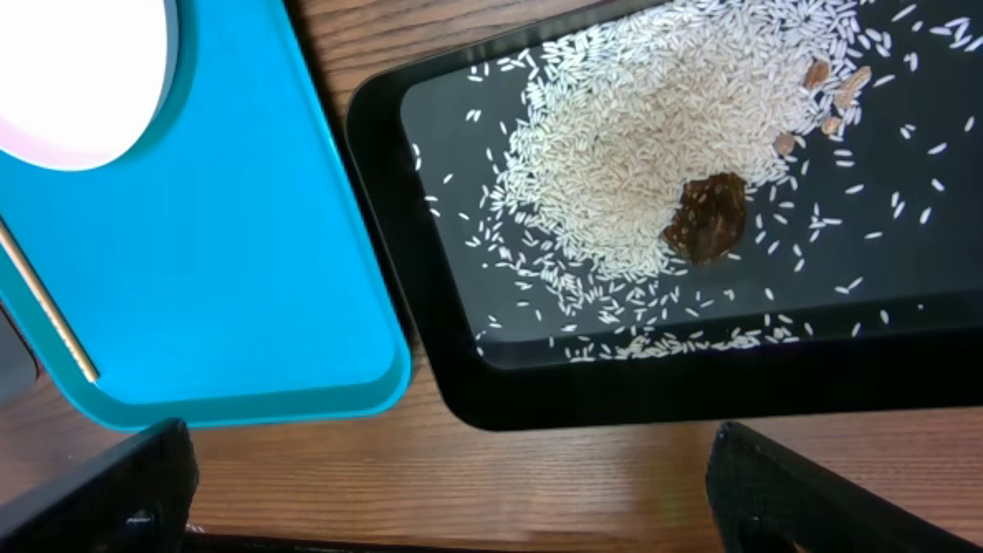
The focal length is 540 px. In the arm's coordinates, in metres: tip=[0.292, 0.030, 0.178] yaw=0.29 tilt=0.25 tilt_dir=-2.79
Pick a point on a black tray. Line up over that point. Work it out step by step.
Black tray: pixel (904, 368)
Spot straight below the gripper: (545, 168)
Offset right in the picture ≈ 0.166 m
Offset up in the picture ≈ -0.074 m
Picture right, in the arm's axes = (cos(yaw), sin(yaw)) = (cos(0.29), sin(0.29)) = (0.958, 0.286)
Picture up, in the arm's axes = (-sin(yaw), cos(yaw)) = (-0.286, 0.958)
Move = offset right × picture right + offset up × picture up = 0.166 × (0.958, 0.286) + (-0.074) × (-0.286, 0.958) = (0.180, -0.023) m
Target = tip + move = (0.292, 0.030) + (0.180, -0.023) = (0.472, 0.007) m
Distance to move = √(0.180² + (-0.023)²) = 0.181 m
Lined up already (within 0.02 m)? 0.181 ≥ 0.02, so no
